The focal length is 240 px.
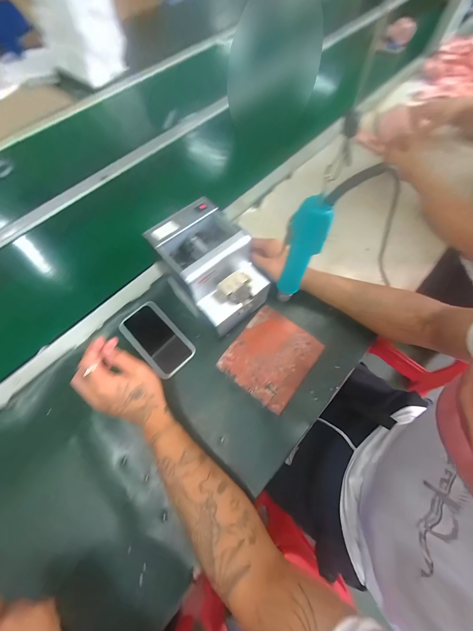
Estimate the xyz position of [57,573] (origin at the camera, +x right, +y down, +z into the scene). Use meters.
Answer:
(-0.257, 0.371, 0.351)

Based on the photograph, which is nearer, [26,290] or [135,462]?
[135,462]

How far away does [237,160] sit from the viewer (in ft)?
4.598

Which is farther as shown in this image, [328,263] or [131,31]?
[131,31]

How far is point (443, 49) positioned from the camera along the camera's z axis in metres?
0.896

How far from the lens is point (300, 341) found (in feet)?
1.396

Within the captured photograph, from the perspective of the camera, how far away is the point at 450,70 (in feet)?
2.806

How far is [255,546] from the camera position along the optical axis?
0.295 meters

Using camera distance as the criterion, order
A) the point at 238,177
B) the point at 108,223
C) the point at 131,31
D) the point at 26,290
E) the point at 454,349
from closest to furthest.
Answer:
the point at 454,349, the point at 26,290, the point at 108,223, the point at 238,177, the point at 131,31

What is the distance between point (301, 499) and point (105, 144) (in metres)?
1.383

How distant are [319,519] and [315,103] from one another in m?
2.342

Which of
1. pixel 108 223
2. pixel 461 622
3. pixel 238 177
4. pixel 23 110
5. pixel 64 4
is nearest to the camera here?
pixel 461 622

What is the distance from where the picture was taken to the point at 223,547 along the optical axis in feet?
0.953

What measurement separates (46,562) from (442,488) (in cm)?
52.9

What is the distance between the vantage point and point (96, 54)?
0.775 m

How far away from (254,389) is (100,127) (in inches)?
45.73

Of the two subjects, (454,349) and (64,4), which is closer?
(454,349)

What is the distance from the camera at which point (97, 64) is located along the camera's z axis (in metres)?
0.796

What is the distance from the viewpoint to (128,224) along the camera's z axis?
1.174 metres

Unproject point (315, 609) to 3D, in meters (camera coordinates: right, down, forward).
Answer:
(0.074, 0.273, 0.227)

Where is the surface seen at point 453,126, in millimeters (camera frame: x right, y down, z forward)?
(602, -523, 676)

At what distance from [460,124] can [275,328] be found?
2.673 ft

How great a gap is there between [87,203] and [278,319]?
1079 mm
